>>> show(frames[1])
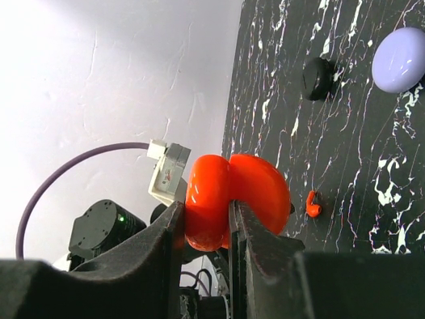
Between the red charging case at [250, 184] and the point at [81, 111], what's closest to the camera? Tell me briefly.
Should be the red charging case at [250, 184].
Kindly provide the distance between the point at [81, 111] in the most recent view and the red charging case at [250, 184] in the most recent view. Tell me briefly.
Estimated: 706mm.
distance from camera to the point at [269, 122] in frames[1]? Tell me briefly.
525mm.
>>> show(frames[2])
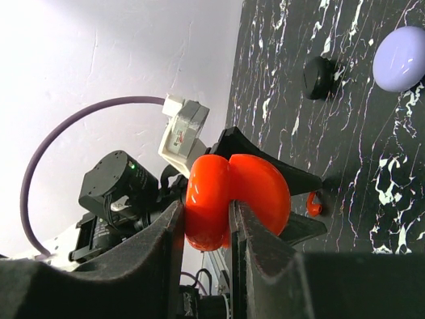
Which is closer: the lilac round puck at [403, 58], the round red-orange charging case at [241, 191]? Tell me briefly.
the round red-orange charging case
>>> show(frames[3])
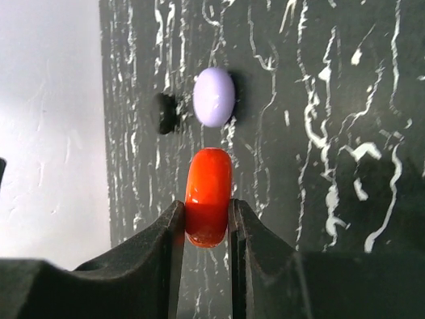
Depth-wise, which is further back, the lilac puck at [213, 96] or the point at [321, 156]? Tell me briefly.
The lilac puck at [213, 96] is further.
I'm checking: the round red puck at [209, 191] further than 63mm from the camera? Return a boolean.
True
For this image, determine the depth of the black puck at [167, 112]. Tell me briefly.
Roughly 365mm from the viewpoint.
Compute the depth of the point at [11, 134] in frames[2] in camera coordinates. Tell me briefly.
It's about 746mm away.
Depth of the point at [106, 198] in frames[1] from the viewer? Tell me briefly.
It's about 828mm away.
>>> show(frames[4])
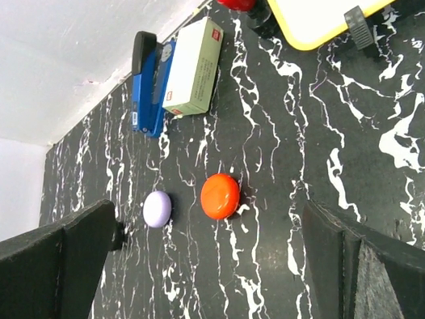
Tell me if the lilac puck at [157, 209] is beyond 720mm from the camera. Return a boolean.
False
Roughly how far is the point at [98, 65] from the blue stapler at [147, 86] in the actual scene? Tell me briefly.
Roughly 213mm in a straight line.
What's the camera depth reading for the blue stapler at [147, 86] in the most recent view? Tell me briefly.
Roughly 472mm from the viewpoint.
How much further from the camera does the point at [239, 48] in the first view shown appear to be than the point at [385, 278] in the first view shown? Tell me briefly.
It's 705mm farther away.
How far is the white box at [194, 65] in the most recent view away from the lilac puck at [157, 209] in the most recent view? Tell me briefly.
approx 186mm
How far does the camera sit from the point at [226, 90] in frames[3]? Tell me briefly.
About 249mm.
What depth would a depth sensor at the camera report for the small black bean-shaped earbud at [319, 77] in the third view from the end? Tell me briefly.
Around 350mm.
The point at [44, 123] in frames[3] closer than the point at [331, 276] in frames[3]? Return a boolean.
False
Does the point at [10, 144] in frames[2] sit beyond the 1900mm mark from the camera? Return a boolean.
False
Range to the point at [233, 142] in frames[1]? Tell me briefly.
That's 726mm.
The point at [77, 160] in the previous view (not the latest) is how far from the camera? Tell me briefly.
Around 776mm.
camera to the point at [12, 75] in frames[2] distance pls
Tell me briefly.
About 715mm from the camera.
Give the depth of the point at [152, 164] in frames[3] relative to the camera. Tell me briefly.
Approximately 465mm.
